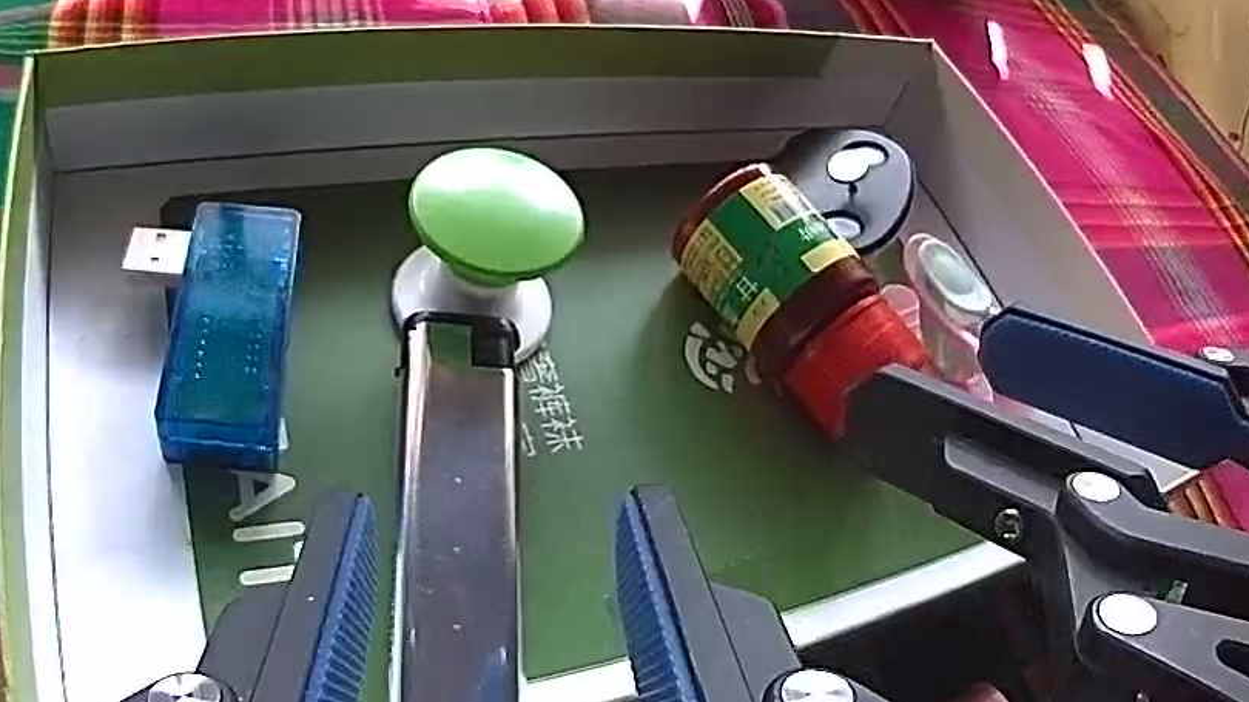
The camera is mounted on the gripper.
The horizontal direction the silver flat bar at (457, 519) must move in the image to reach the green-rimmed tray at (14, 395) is left.
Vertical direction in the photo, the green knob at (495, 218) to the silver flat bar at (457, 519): down.
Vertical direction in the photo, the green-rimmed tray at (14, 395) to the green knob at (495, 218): up.
